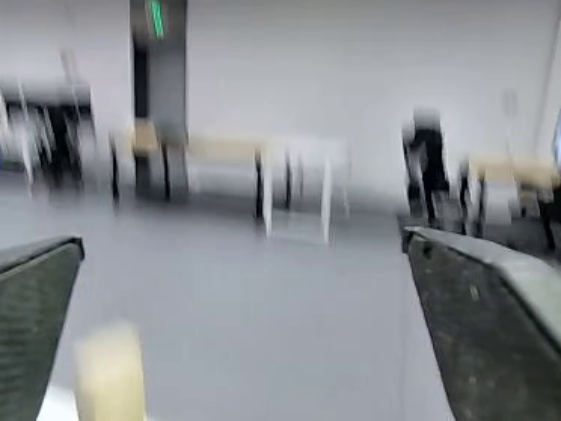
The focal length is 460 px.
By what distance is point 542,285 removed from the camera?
0.069 m

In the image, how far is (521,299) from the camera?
0.218 feet

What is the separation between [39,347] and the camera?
79mm

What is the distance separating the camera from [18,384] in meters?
0.072

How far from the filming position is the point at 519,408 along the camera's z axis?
0.066 m

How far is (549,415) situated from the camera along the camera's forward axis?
2.42 inches

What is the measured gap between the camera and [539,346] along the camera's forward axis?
6.2cm

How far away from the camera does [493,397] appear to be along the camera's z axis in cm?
7.1
